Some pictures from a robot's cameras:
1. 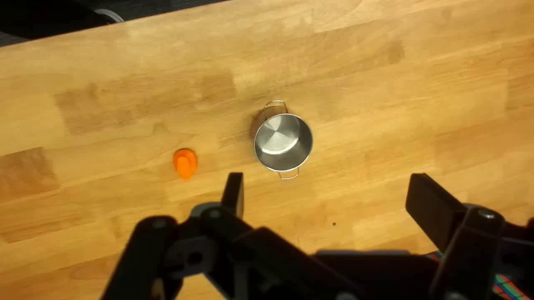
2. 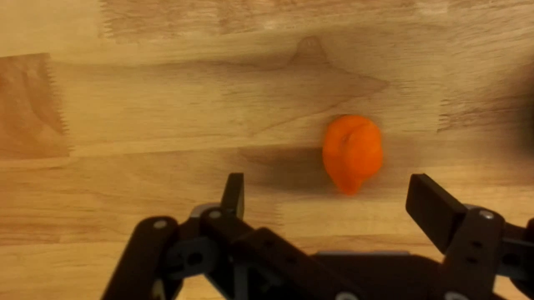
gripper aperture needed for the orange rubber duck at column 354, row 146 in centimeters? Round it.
4

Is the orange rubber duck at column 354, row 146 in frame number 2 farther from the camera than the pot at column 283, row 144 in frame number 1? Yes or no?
no

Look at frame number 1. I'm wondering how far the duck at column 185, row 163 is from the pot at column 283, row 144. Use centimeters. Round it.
17

